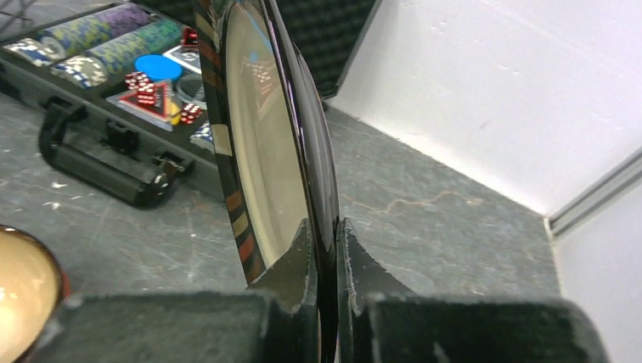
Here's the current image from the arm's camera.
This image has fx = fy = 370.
Find how much deeper the point at (413, 153) is than the point at (132, 147) in this image. (in centimetres) In this image, the point at (413, 153) is behind the point at (132, 147) by roughly 22.6 cm.
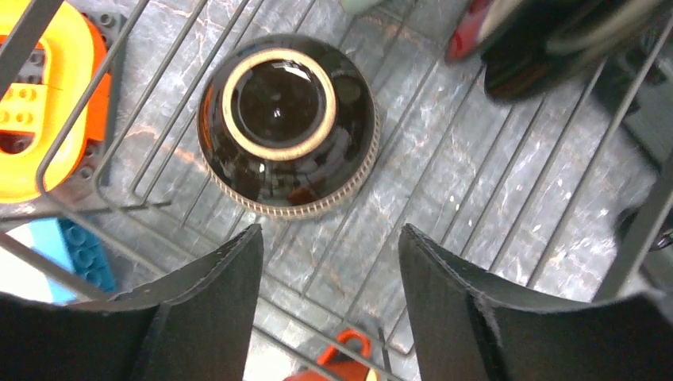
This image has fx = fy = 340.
Find how much deeper the point at (648, 185) is than the point at (94, 227) in this image. (in centimetres) In this image, the point at (648, 185) is behind the point at (94, 227) by roughly 4.3 cm.
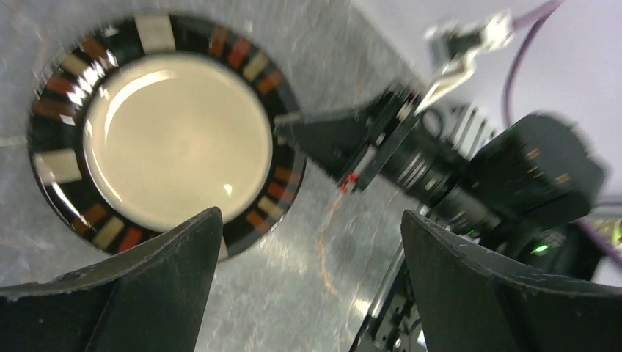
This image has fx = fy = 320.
Find how much deeper the point at (92, 185) is than the point at (503, 33) in this image. (in centimetres) In this image, the point at (92, 185) is behind the point at (503, 33) by roughly 5.2 cm.
